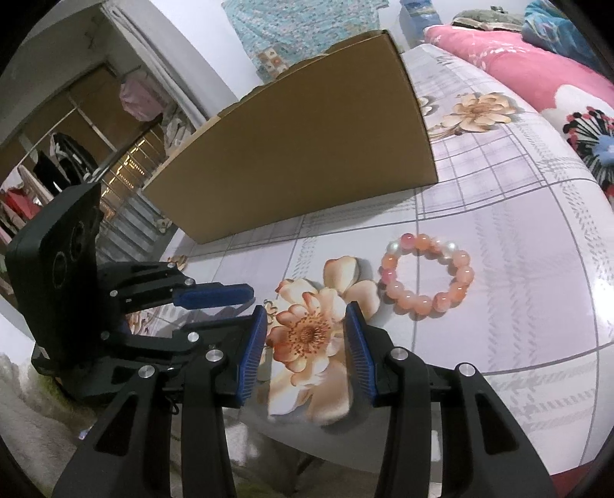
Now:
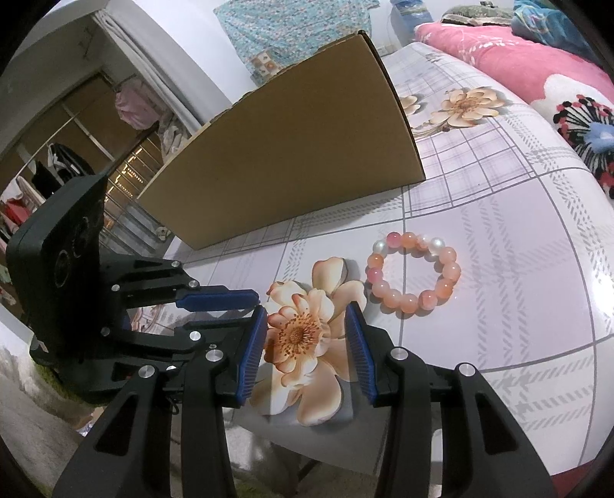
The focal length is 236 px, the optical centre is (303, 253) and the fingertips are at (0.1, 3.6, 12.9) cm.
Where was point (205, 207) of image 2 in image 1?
[212, 201]
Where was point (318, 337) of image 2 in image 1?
[329, 336]
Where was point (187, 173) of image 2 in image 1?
[191, 168]
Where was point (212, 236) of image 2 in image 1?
[216, 230]
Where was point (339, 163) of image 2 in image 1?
[354, 162]
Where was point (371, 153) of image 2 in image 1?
[387, 154]
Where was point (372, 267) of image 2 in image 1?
[386, 268]
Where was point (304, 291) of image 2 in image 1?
[315, 289]
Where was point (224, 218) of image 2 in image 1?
[232, 214]
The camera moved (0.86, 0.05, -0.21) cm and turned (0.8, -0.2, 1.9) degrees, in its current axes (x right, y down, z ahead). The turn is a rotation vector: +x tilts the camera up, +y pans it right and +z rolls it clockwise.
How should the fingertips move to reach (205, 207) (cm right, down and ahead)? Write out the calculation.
Match in image 1: (212, 201)
Lens distortion: small
Without the rotation = (212, 201) rotated by (-0.8, 0.2, -1.9) degrees = (212, 208)
Parallax in x = 212 - 205 = 7 px, too small to triangulate
Depth by eye ~ 22.3 cm
Right of the camera ~ -10.1 cm
Down from the camera ~ -4.7 cm
Offset = (right, down, depth) - fingertips = (-10.1, -4.7, 22.3) - (0.1, 3.6, 12.9) = (-10.2, -8.3, 9.4) cm
Is that point where the fingertips would close? no
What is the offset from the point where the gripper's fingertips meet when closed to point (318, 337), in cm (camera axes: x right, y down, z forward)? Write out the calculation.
Match in image 1: (329, 336)
Lens distortion: small
Without the rotation = (329, 336) rotated by (-0.8, 0.2, -1.9) degrees = (333, 339)
Parallax in x = 333 - 318 = 15 px
Pixels from centre = 333 - 303 = 30 px
Depth = (focal length * move right - pixels from centre * move ahead) / parallax = (236 * 0.86 - 30 * (-0.21)) / 15 = (202.96 - (-6.3)) / 15 = 209.26 / 15 = 14.0 cm
Right of the camera ~ 0.9 cm
Down from the camera ~ 5.2 cm
Offset = (right, down, depth) - fingertips = (0.9, 5.2, 14.0) - (0.1, 3.6, 12.9) = (0.8, 1.6, 1.1) cm
Is that point where the fingertips would close? maybe
